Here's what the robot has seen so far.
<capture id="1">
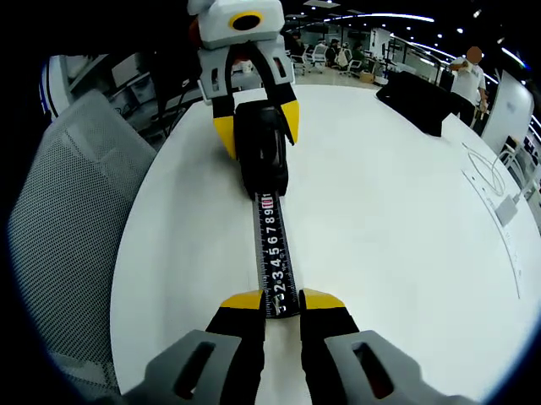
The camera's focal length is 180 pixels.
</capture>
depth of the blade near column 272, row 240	5.8 inches
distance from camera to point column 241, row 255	5.9 inches
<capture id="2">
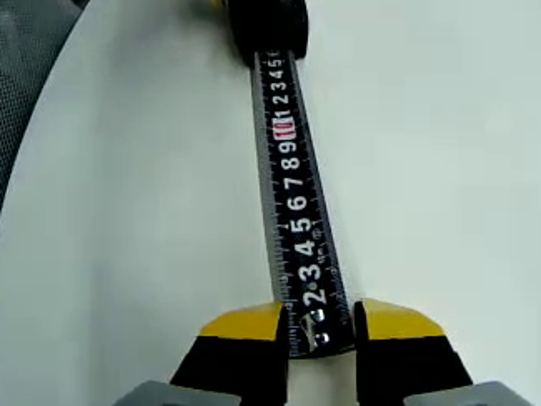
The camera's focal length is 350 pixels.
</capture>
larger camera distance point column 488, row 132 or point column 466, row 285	point column 488, row 132
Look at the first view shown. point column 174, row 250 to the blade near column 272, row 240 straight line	3.9 inches
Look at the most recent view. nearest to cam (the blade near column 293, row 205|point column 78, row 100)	the blade near column 293, row 205
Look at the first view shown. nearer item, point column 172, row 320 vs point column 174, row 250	point column 172, row 320
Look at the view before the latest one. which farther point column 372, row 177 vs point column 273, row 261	point column 372, row 177
